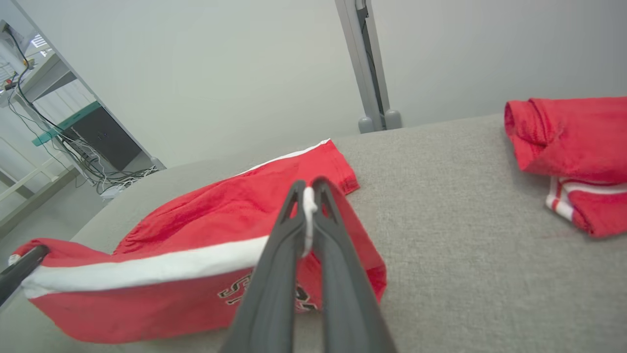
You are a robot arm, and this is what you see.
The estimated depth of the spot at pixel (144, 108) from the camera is 0.88m.
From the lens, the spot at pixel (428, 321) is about 0.15m away.
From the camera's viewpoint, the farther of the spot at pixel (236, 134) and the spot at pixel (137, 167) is the spot at pixel (137, 167).
